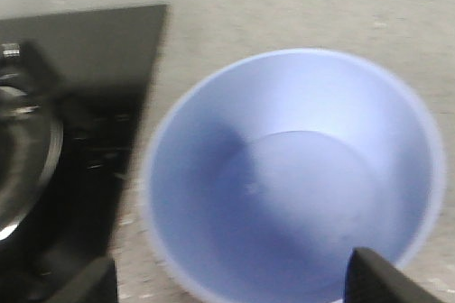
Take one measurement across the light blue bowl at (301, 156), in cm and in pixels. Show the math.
Real size: about 14.8 cm
Edges: (166, 262), (417, 97)
Size in the image = sqrt((417 - 166)^2 + (262 - 97)^2) = 300 px
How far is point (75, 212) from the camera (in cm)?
31.4
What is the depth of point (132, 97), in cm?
35.5
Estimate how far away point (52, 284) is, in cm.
29.1
